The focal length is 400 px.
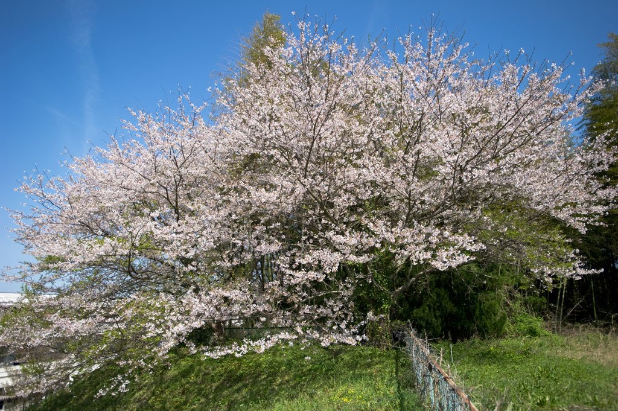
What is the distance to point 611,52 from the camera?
41.3ft

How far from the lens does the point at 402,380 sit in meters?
6.31

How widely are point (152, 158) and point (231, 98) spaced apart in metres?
3.63

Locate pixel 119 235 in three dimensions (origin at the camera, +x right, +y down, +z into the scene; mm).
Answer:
(-3687, 575, 7828)

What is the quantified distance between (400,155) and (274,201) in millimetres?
2655

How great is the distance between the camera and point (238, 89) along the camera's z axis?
9430 millimetres

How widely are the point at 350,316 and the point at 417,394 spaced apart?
2.71 metres

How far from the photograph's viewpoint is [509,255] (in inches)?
328

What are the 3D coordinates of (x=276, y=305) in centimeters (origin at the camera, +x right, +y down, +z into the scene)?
(-71, 217, 873)

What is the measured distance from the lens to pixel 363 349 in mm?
8312

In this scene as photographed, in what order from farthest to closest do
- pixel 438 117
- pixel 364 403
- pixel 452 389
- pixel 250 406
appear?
pixel 438 117
pixel 250 406
pixel 364 403
pixel 452 389

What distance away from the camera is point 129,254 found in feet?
25.4

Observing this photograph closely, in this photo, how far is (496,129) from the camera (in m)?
7.72

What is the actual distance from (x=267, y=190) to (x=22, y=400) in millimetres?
8904

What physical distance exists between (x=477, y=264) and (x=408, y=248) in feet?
12.2

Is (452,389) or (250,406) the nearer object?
(452,389)

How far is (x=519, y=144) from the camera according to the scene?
27.0ft

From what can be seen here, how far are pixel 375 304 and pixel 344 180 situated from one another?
2907 mm

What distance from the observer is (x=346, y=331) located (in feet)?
25.1

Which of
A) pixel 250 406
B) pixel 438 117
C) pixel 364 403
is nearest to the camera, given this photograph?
pixel 364 403

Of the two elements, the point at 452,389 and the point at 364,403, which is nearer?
the point at 452,389

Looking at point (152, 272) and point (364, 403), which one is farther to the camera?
point (152, 272)

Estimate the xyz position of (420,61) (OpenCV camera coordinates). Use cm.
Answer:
(210, -271, 761)
